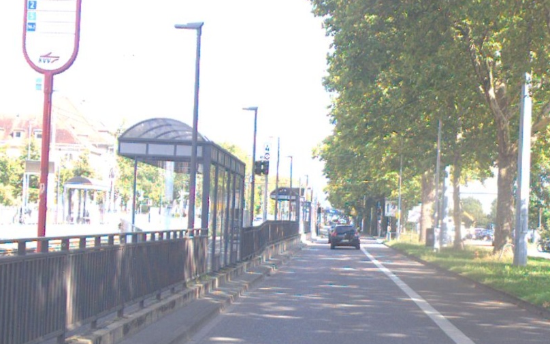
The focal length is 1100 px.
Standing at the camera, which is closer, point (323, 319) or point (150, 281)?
point (150, 281)

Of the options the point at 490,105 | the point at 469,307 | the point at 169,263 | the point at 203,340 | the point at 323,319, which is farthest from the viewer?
the point at 490,105

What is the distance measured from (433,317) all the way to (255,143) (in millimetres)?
18335

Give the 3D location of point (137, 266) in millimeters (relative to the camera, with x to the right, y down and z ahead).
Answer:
(-1704, 1115, 13683)

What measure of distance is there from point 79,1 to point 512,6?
2342 centimetres

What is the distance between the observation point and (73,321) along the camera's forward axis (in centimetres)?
1046

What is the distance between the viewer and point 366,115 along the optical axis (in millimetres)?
58996

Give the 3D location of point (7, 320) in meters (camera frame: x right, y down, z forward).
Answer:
(-2.00, 1.06, 8.30)

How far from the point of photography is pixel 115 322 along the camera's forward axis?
1288cm

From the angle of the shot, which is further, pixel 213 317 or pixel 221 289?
pixel 221 289

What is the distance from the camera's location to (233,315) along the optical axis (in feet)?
60.9

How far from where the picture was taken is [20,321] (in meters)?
8.62

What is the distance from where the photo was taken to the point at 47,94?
34.6ft

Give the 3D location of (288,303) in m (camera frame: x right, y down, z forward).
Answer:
(0.27, 2.42, 21.13)

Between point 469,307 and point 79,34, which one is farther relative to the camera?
point 469,307

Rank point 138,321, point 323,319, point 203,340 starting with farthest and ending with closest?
point 323,319 → point 203,340 → point 138,321

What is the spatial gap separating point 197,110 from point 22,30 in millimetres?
10499

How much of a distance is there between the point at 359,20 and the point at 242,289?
29.2 feet

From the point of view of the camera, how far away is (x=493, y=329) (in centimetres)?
1640

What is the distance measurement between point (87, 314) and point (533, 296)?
12.2 metres

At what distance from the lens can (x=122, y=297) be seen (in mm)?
12893

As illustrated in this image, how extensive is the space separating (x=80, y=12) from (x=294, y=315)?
8905 millimetres

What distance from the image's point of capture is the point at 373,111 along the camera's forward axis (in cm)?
5962
